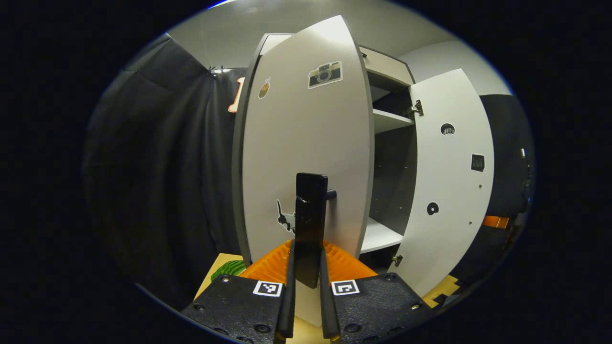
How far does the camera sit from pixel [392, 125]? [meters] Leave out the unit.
0.426
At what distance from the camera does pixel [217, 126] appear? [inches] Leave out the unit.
27.5
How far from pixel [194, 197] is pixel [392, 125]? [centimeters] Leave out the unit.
93.7
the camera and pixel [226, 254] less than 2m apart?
yes
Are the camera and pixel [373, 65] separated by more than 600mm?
no
